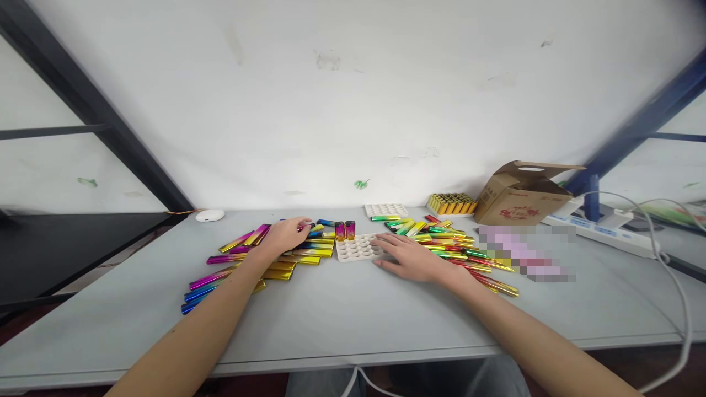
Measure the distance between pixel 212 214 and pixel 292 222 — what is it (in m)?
0.279

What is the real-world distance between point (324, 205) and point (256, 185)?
201mm

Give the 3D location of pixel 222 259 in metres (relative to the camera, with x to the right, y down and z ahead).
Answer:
(-0.266, 0.158, 0.347)

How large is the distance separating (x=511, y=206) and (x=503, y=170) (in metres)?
0.119

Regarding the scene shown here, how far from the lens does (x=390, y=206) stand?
0.543 m

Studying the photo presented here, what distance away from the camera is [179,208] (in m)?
0.506

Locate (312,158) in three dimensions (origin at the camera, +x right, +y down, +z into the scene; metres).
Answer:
(-0.111, -0.135, 0.444)

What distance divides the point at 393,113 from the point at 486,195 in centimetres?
36.6

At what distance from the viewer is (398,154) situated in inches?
17.67

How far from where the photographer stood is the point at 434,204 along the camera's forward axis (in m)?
0.520

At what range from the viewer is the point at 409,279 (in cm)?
29.3

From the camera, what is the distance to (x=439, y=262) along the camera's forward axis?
0.282 meters

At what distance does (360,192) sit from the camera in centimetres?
52.4

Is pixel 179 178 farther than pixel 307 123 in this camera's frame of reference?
Yes

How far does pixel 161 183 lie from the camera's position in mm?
465

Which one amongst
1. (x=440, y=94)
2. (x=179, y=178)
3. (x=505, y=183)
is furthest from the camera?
(x=179, y=178)

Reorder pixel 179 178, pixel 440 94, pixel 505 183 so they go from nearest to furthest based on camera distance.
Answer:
pixel 440 94, pixel 505 183, pixel 179 178

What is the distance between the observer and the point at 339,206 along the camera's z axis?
553 mm

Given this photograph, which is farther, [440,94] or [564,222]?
[564,222]

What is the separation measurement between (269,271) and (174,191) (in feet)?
1.387

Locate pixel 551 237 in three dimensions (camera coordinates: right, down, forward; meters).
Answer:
(0.525, 0.138, 0.474)

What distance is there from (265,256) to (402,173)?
1.333 feet
